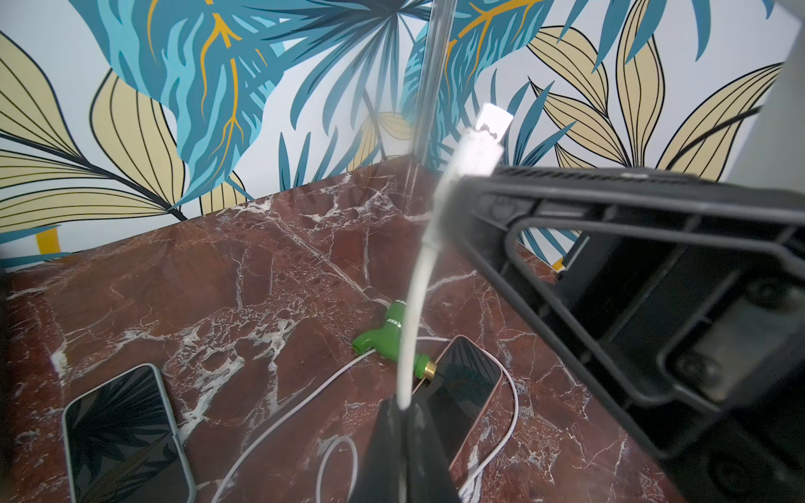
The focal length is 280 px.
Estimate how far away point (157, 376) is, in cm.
30.3
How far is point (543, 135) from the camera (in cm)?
51.5
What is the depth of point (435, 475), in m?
0.061
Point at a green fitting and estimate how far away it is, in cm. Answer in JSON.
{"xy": [381, 339], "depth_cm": 35.7}
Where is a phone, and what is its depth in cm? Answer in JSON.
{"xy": [457, 395], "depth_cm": 34.0}
